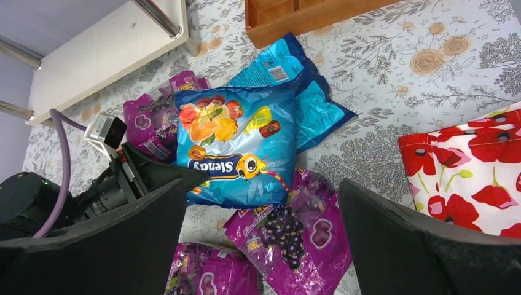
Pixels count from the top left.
the orange compartment tray seen at (x=295, y=15) L-R distance from jaws: right: 53 mm
the blue candy bag seen at (x=236, y=144) L-R distance from jaws: left: 34 mm
remaining stroke from fingertips to the orange compartment tray seen at (x=295, y=15): 363 mm
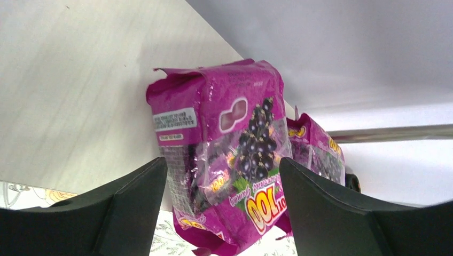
the grape candy bag seen at (x=229, y=138) L-R distance from jaws: right: 4 mm
remaining stroke from fingertips to the grape candy bag seen at (x=229, y=138): 32 mm
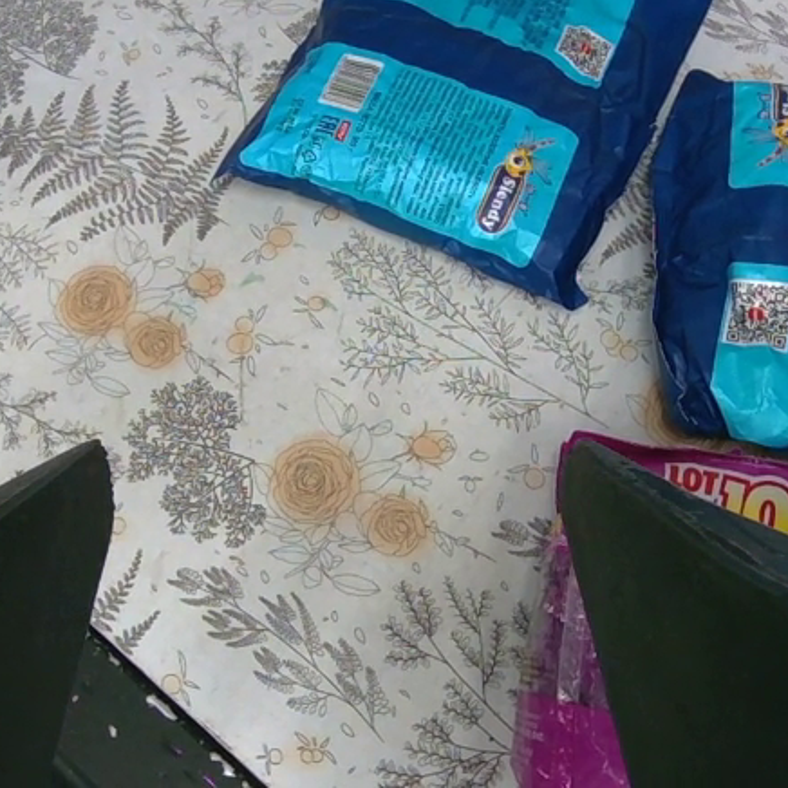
the loose grape bag seen at (x=595, y=743) L-R distance from jaws: right: 84 mm
